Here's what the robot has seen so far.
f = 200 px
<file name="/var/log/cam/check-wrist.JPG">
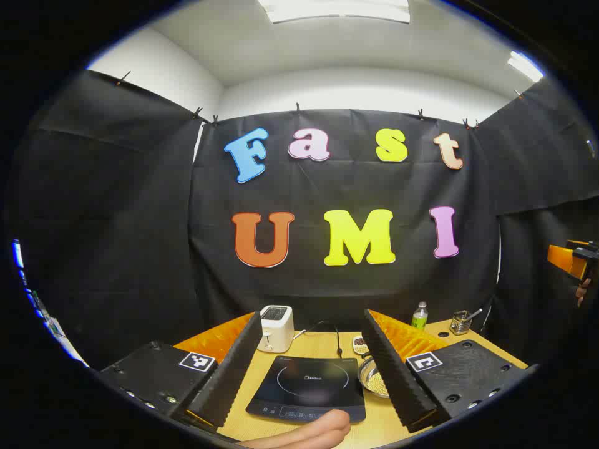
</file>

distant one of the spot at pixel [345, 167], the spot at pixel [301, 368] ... The spot at pixel [345, 167]
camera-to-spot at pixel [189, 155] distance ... 97 centimeters
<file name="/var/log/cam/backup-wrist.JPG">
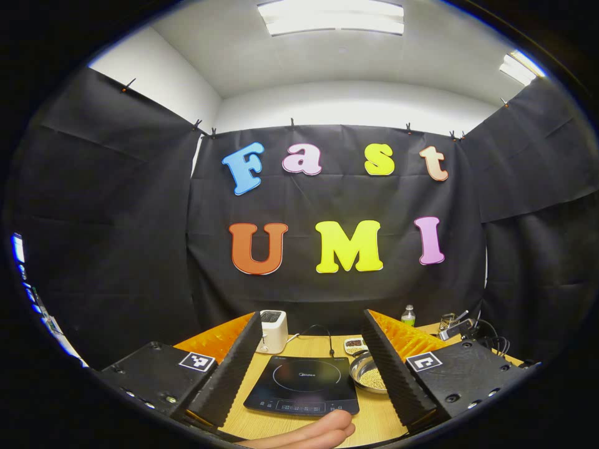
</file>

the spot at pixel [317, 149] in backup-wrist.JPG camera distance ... 109 centimeters
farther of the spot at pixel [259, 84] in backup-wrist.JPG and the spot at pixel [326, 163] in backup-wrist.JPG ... The spot at pixel [259, 84] in backup-wrist.JPG
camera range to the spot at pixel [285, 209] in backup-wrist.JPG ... 103 centimeters
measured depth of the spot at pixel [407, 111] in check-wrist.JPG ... 103 centimeters
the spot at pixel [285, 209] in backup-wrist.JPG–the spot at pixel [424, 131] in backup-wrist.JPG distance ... 123 centimeters
